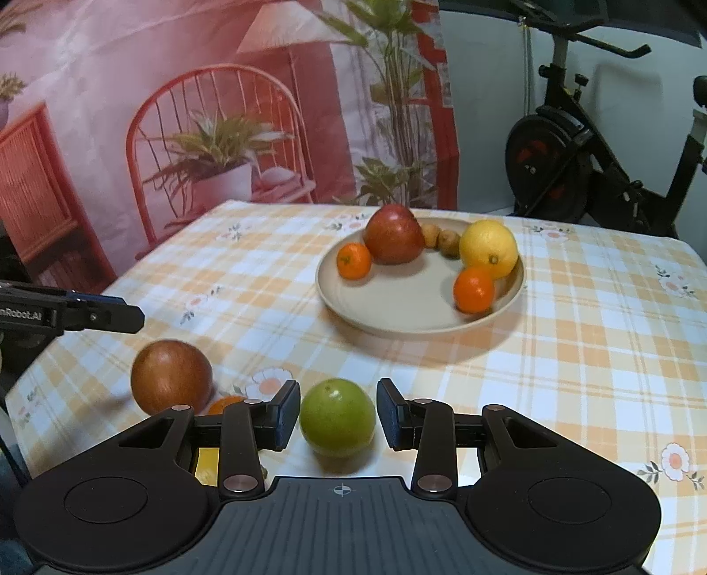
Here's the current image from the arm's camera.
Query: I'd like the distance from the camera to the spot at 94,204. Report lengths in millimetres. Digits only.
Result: 543
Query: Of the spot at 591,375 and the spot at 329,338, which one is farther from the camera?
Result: spot at 329,338
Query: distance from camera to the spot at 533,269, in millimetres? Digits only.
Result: 300
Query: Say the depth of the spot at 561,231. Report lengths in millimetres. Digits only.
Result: 354
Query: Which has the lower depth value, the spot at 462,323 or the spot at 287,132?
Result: spot at 462,323
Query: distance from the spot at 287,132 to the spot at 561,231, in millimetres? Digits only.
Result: 615
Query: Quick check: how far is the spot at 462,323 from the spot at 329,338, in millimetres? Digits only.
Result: 112
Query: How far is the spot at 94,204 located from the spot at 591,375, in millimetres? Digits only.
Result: 844
